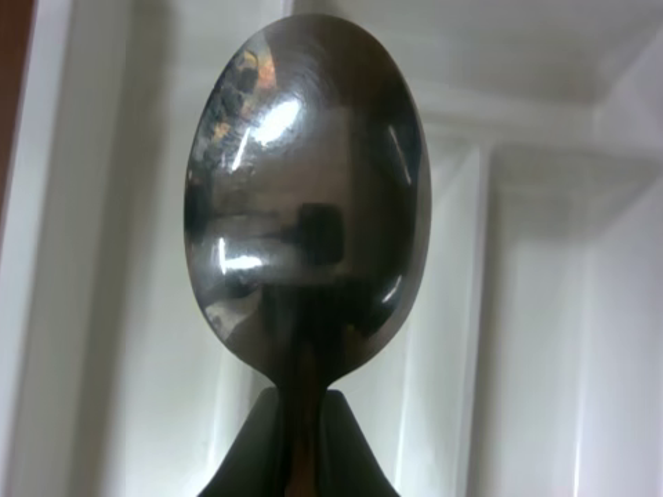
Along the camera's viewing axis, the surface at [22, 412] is 188mm out.
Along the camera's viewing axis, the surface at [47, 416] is 208mm out.
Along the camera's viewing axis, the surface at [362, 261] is 83mm out.
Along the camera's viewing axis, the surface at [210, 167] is 88mm out.
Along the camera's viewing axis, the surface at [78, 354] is 226mm out.
